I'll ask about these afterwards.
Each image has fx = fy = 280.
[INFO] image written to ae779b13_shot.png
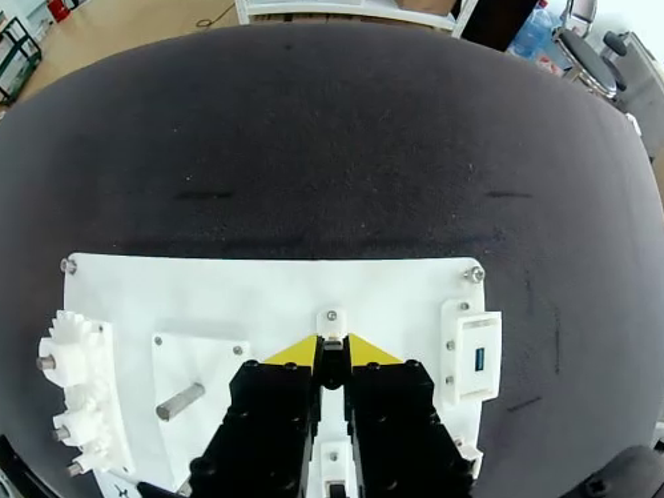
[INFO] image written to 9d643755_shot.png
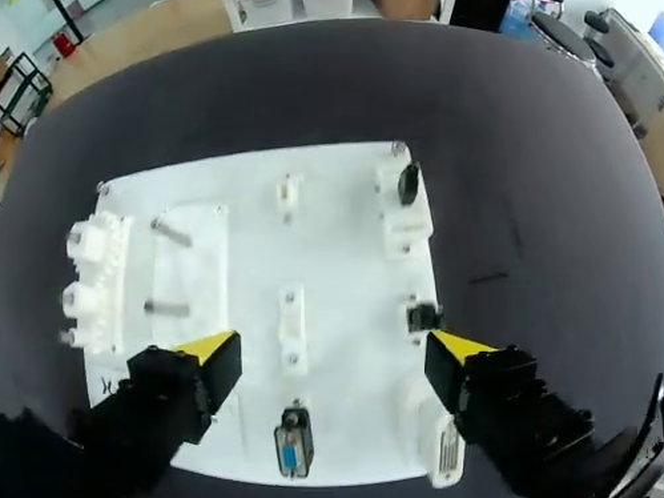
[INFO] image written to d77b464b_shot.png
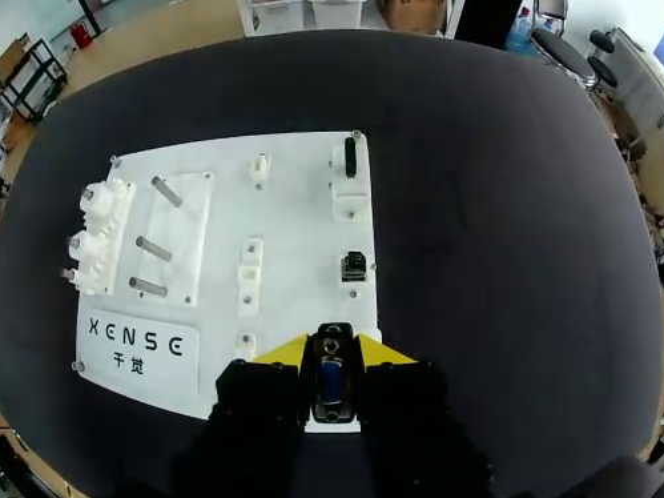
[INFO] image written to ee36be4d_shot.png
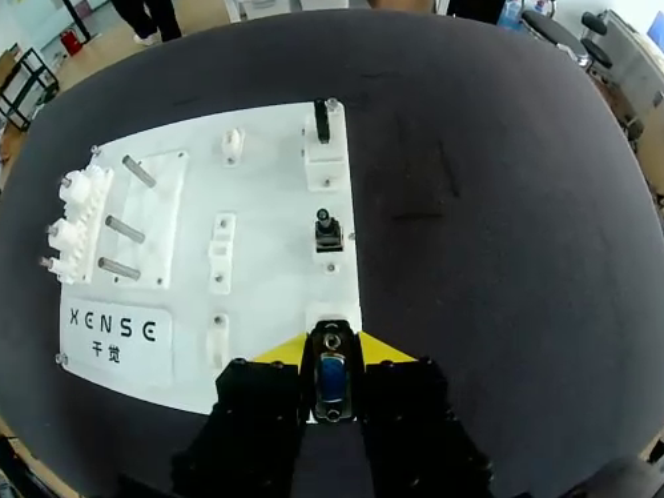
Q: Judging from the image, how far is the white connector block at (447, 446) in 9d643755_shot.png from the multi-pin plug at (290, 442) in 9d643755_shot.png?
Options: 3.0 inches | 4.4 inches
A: 3.0 inches
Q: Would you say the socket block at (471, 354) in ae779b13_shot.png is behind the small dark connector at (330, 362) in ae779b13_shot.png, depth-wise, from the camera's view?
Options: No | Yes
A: Yes
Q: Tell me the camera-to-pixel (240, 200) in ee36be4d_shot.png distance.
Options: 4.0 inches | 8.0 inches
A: 8.0 inches
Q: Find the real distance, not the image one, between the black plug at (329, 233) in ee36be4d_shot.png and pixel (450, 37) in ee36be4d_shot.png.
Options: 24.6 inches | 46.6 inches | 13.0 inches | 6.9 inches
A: 13.0 inches
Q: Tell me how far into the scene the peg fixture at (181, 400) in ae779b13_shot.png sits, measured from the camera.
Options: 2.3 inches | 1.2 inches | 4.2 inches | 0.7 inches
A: 4.2 inches
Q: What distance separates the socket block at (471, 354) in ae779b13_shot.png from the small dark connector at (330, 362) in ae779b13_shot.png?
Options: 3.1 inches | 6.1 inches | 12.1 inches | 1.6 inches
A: 3.1 inches
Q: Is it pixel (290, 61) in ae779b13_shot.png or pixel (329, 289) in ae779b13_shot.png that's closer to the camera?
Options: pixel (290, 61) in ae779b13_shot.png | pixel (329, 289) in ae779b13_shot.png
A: pixel (329, 289) in ae779b13_shot.png
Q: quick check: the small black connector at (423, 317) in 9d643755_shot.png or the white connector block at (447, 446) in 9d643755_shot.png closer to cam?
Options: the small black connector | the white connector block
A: the white connector block
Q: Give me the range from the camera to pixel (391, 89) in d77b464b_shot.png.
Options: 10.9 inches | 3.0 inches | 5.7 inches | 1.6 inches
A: 10.9 inches
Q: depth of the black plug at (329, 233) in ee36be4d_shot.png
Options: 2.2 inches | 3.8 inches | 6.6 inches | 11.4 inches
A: 6.6 inches
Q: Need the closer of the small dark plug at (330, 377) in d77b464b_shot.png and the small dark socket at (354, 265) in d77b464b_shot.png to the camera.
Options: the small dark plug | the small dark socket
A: the small dark plug
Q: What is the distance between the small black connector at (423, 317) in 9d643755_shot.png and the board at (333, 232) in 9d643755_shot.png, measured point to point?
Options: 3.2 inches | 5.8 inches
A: 3.2 inches
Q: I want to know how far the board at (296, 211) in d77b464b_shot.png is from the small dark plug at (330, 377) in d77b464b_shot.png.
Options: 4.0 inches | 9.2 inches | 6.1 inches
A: 6.1 inches
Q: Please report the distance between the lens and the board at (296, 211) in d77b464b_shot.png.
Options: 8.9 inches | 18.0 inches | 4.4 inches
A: 8.9 inches
